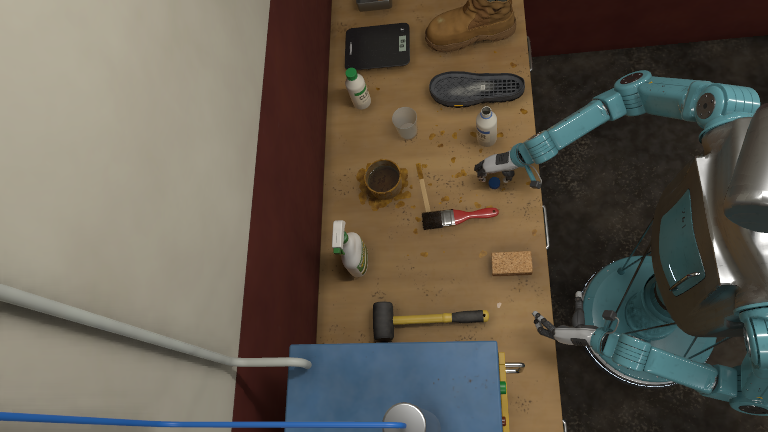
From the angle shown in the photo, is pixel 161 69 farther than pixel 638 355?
No

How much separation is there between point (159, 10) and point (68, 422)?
2.050 ft

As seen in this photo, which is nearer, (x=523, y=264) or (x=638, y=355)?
(x=638, y=355)

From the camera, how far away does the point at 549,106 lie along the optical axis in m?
2.74

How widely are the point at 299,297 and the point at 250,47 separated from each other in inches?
25.36

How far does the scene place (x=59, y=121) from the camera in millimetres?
706

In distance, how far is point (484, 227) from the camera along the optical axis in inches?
68.27

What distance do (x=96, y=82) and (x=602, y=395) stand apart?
6.919 feet

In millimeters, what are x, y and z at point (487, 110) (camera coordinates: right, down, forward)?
(298, -304, 1719)

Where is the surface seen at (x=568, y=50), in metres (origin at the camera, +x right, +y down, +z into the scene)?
(0.863, -0.774, 2.795)

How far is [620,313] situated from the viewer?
2.11 m

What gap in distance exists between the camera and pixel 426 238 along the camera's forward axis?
175.2 centimetres

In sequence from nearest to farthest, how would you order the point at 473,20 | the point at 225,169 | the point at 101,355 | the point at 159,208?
the point at 101,355
the point at 159,208
the point at 225,169
the point at 473,20

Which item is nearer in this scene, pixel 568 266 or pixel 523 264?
pixel 523 264

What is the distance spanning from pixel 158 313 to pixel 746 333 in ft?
3.34

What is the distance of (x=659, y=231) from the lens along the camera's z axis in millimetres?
1452

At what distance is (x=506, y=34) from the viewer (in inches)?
75.47

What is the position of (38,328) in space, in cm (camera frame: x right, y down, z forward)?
(-37.9, 12.4, 65.6)

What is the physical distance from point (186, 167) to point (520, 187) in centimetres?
105.0

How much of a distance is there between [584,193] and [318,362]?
1.77 metres

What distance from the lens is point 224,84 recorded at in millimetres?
1180

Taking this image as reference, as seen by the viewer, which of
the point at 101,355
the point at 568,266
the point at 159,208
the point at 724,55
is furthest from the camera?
the point at 724,55

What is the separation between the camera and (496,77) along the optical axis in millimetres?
1868
